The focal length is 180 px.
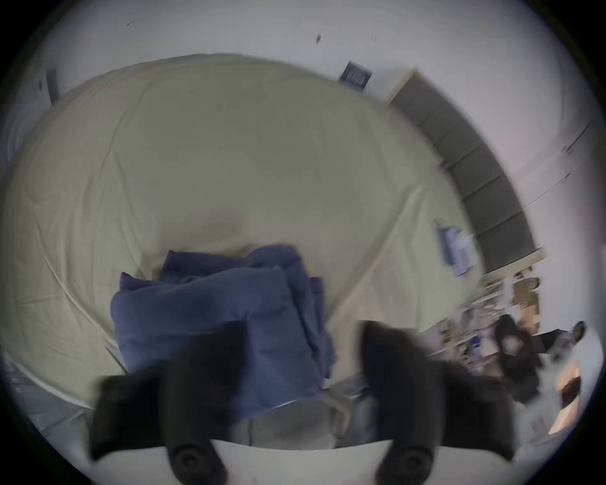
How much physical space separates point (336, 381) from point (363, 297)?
13.6 centimetres

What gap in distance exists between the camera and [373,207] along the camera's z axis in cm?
35.4

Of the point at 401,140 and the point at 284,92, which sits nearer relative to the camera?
the point at 284,92

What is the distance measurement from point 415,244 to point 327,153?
11.61 inches

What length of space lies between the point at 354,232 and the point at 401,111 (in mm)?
1032

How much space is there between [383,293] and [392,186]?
0.280m

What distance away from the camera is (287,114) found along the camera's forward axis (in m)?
0.361

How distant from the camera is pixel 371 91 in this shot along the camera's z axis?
848mm

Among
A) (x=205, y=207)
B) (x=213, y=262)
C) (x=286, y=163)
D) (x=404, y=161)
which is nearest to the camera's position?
(x=213, y=262)

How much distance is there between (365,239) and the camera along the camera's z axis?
0.311 meters

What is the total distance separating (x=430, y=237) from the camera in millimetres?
429

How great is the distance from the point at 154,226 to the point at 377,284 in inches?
13.68

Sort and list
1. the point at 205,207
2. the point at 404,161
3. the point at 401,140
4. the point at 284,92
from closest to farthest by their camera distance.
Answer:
the point at 205,207 → the point at 284,92 → the point at 404,161 → the point at 401,140

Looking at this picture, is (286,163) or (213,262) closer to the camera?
(213,262)

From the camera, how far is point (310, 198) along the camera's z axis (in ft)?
0.952

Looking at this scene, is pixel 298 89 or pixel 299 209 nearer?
pixel 299 209

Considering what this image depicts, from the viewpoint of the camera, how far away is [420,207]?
1.479ft

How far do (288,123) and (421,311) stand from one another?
19.85 inches

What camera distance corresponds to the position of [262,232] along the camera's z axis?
0.773ft

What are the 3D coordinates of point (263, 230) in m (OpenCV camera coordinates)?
(-0.053, -0.017, 0.237)

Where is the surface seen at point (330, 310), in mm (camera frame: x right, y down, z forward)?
(39, 94, 240)

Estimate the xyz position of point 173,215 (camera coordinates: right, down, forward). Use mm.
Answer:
(-166, -34, 192)

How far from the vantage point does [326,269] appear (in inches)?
10.17
